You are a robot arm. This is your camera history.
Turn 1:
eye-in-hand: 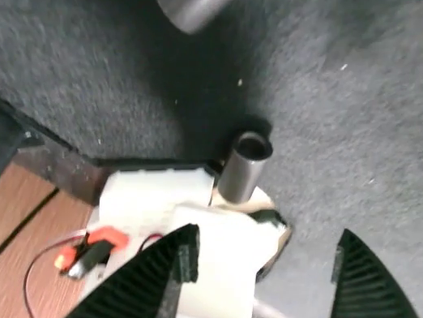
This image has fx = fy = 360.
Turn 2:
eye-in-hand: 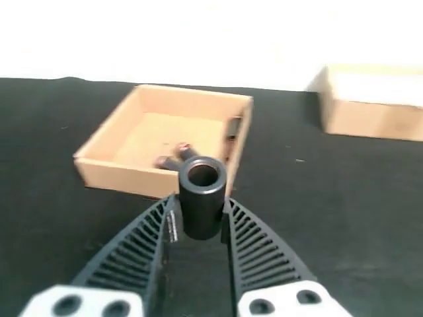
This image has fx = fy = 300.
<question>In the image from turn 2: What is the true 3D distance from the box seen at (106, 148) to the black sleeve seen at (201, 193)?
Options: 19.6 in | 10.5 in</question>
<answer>10.5 in</answer>
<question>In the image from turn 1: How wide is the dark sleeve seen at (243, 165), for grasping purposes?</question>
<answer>0.6 in</answer>
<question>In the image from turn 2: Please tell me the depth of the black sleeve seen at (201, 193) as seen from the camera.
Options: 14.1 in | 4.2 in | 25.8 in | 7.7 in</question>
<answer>4.2 in</answer>
